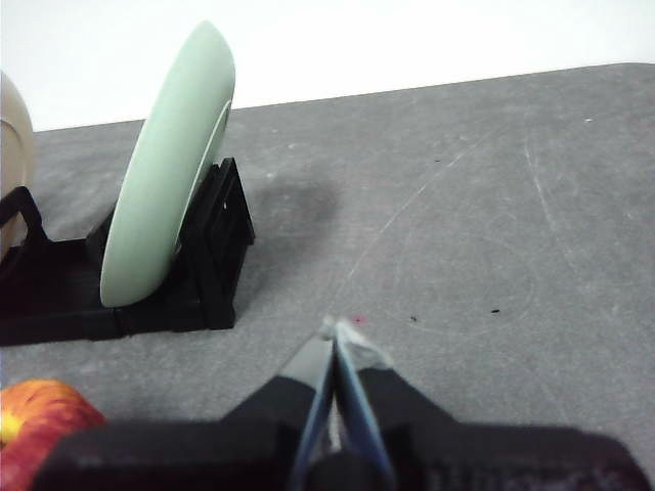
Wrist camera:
| fingertips → the plate seen at (180, 137) | 15 centimetres |
| fingertips → the apple seen at (44, 411) | 14 centimetres |
